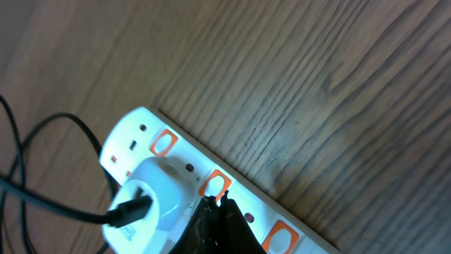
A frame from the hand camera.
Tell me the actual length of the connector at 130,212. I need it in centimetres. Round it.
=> 2
